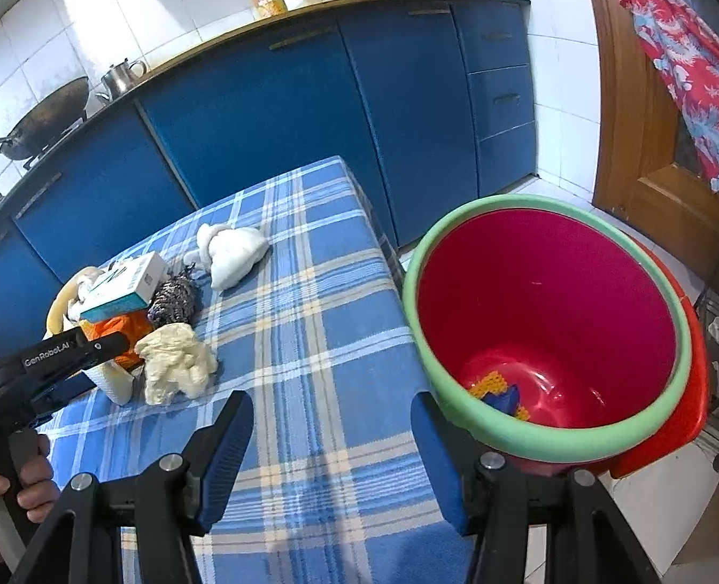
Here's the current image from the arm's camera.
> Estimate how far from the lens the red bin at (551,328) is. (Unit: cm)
About 36.0 cm from the camera.
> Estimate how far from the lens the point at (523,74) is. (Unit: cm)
About 89.7 cm from the camera.
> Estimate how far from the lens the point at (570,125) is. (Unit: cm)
About 93.4 cm from the camera.
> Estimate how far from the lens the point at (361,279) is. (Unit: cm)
About 24.4 cm from the camera.
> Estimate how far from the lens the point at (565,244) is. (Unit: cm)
About 29.0 cm from the camera.
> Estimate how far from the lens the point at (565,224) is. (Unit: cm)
About 27.9 cm from the camera.
